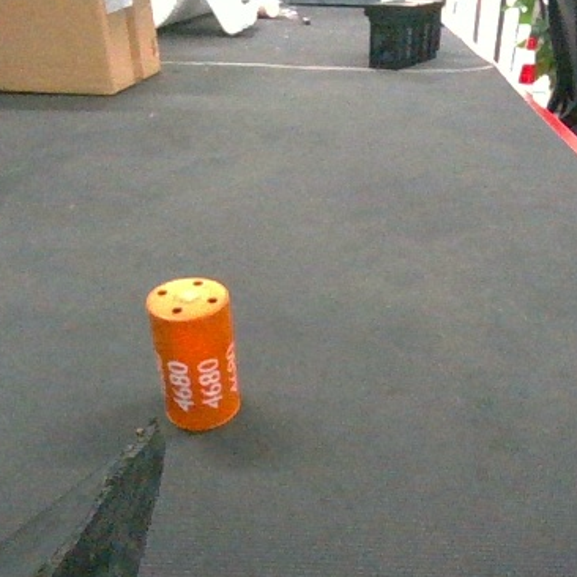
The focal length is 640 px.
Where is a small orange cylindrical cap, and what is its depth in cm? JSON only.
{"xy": [188, 309], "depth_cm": 34.1}
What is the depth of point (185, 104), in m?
1.10
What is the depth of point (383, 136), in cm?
95.7
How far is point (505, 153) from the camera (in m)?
0.90
